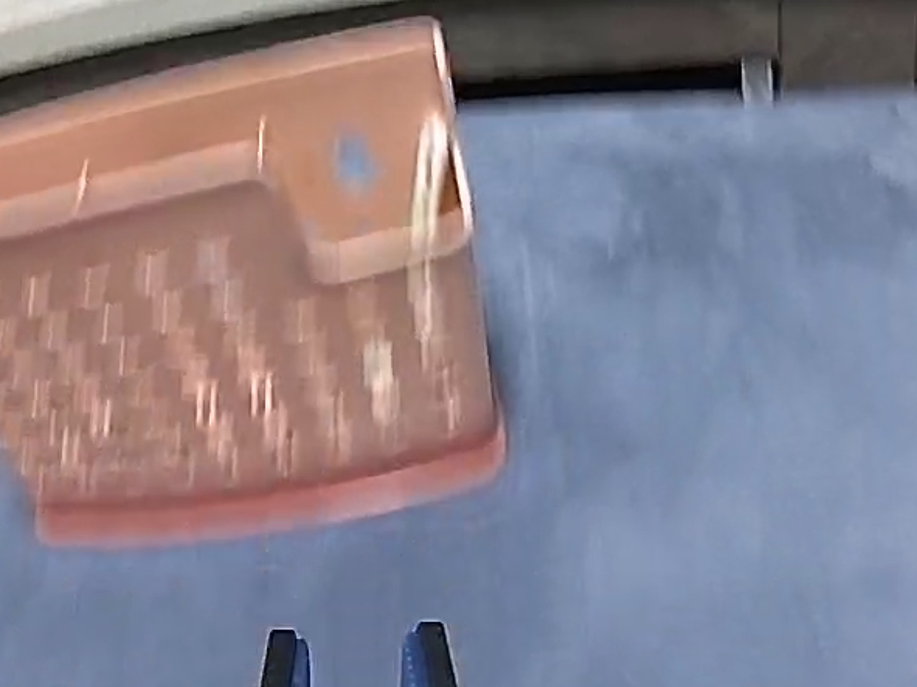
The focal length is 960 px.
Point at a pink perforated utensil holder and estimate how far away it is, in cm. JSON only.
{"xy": [200, 296], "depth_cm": 28.0}
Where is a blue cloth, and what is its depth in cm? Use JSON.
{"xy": [865, 562], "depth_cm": 28.2}
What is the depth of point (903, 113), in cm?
45.1
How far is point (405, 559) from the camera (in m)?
0.328
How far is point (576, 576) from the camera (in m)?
0.308
